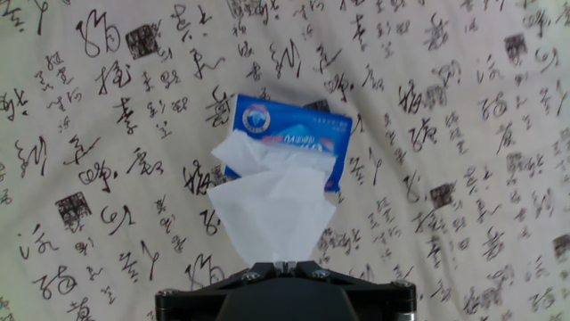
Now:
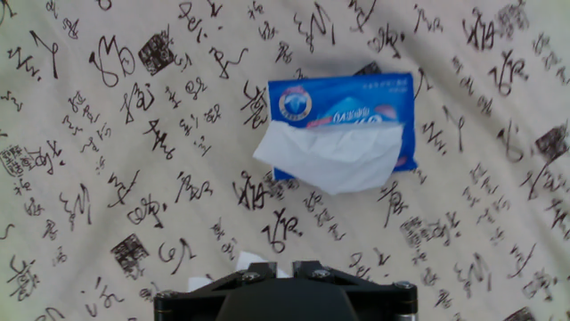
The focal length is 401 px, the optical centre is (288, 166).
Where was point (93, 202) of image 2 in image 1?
[49, 156]
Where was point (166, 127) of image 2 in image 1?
[134, 106]
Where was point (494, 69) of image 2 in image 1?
[413, 130]
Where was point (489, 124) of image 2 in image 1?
[399, 170]
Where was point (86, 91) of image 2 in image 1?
[66, 54]
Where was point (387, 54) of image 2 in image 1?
[337, 97]
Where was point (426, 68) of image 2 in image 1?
[363, 115]
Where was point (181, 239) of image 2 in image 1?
[124, 206]
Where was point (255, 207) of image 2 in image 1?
[198, 192]
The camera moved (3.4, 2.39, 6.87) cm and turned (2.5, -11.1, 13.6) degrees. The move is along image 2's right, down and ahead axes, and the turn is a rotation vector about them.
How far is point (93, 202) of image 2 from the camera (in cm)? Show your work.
Same point in image 1: (49, 156)
Lens distortion: small
With the camera's turn undone = (49, 156) rotated by (-2.5, 11.1, -13.6) degrees = (149, 217)
Shift in x = 149 - 93 = 56 px
Pixels from centre = 149 - 288 = -139 px
Depth = (focal length · move right - pixels from centre · move ahead) / shift = (401 · 3.4 - (-139) · 6.87) / 56 = (1363.4 - (-954.93)) / 56 = 2318.33 / 56 = 41.4 cm
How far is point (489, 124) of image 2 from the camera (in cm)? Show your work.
Same point in image 1: (399, 170)
Lens distortion: small
With the camera's turn undone = (399, 170) rotated by (-2.5, 11.1, -13.6) degrees = (488, 150)
Shift in y = 150 - 124 = 26 px
Pixels from centre = 150 - 166 = -16 px
Depth = (focal length · move down - pixels from centre · move ahead) / shift = (401 · 2.39 - (-16) · 6.87) / 26 = (958.39 - (-109.92)) / 26 = 1068.31 / 26 = 41.1 cm
